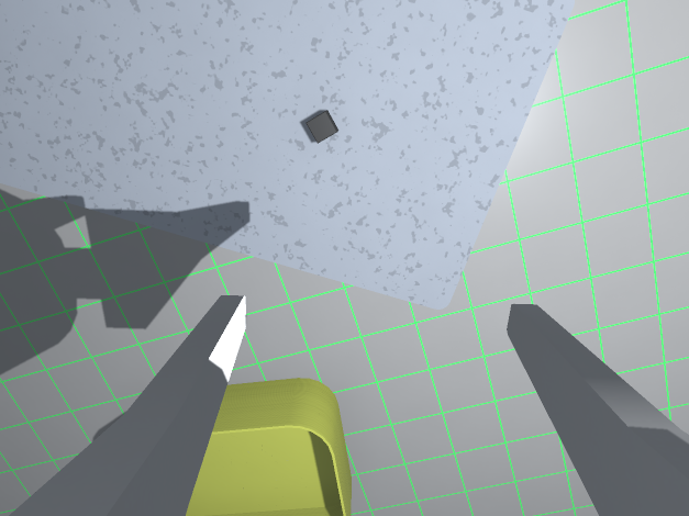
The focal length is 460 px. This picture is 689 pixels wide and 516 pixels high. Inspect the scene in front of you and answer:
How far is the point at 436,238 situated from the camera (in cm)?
41.0

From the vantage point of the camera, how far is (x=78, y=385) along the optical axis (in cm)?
47.9

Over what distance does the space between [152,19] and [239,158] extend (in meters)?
0.122

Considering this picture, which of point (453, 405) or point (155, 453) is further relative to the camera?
point (453, 405)

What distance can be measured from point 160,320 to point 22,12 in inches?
10.94

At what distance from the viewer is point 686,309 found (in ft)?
1.389

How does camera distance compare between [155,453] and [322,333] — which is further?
[322,333]

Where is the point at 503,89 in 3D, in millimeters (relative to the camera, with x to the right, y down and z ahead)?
(126, -133, 366)

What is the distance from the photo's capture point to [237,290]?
1.427ft

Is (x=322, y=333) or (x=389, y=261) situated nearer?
(x=389, y=261)

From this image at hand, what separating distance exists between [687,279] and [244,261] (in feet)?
1.302

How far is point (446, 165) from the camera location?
0.388 meters

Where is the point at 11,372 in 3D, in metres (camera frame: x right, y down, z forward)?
(-0.345, 0.119, 0.477)

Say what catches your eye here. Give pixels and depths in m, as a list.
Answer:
- bin (275, 458): 0.498 m
- block (322, 126): 0.363 m

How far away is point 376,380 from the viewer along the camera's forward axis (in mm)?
463

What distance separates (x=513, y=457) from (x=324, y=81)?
16.43 inches

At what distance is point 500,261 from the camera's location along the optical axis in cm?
41.5

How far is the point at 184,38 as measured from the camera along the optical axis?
1.188 ft
